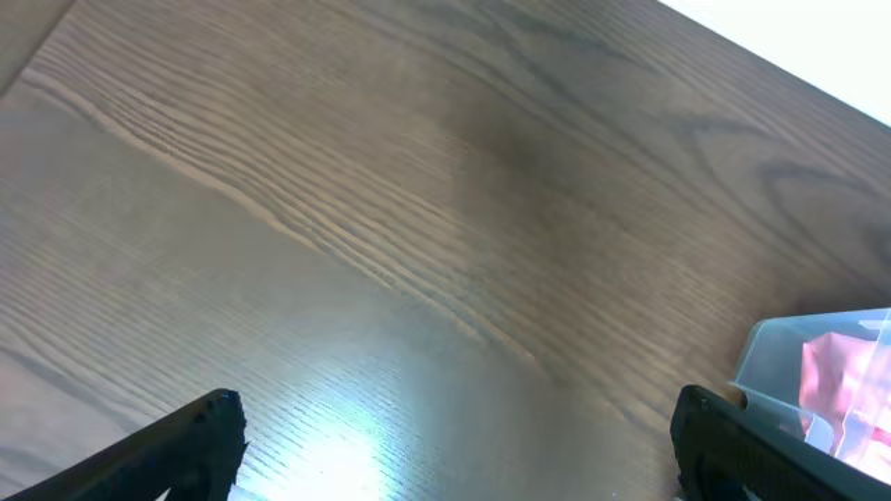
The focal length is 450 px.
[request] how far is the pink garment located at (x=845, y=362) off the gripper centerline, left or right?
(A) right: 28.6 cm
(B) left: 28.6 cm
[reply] A
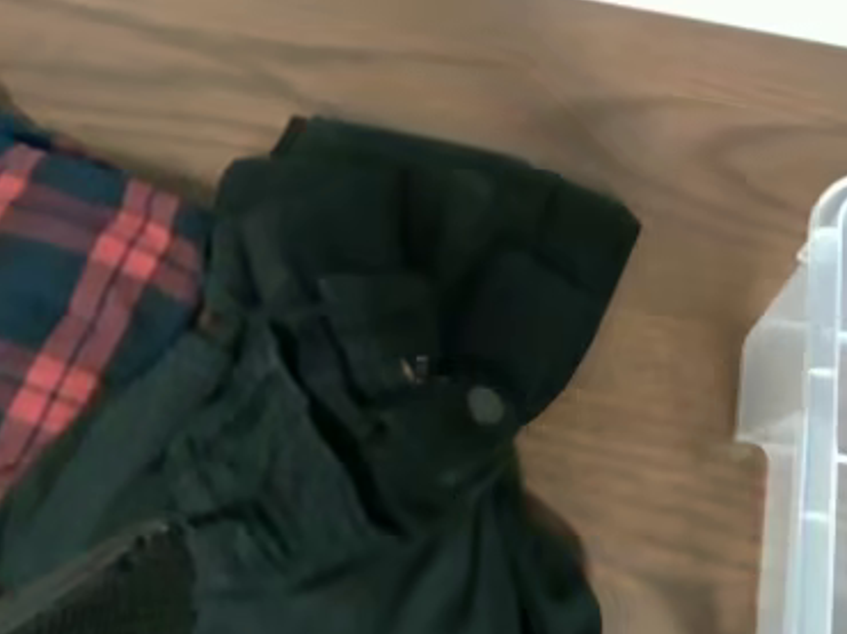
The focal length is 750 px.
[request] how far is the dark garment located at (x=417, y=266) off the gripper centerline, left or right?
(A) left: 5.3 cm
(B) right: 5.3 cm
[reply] A
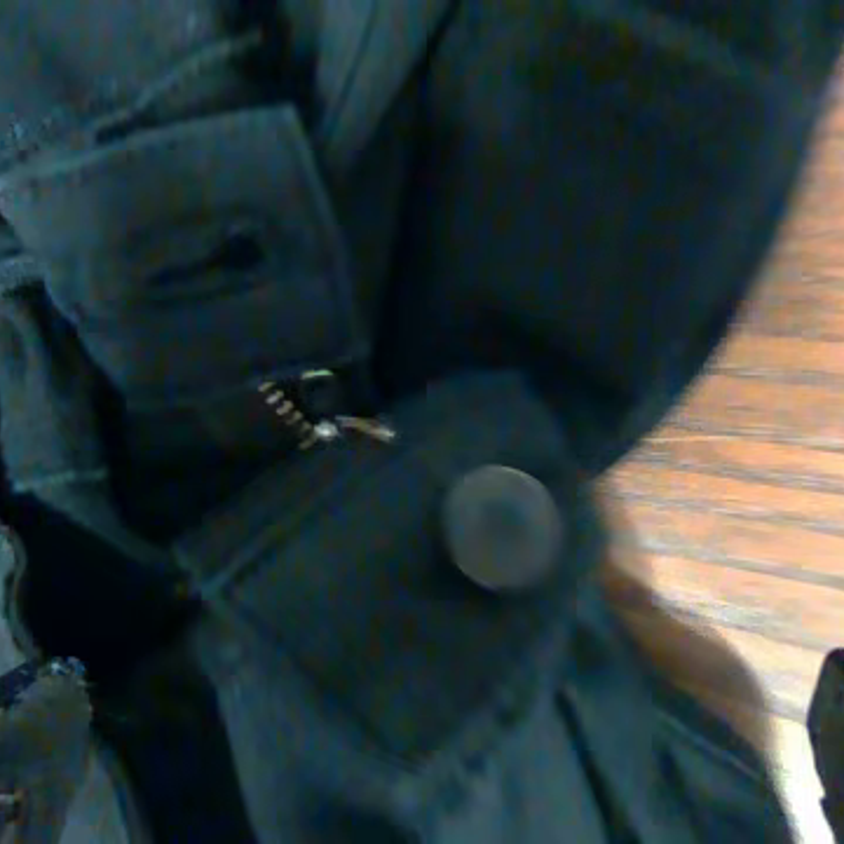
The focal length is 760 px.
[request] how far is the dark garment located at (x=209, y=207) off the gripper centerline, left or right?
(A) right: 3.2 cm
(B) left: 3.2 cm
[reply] B
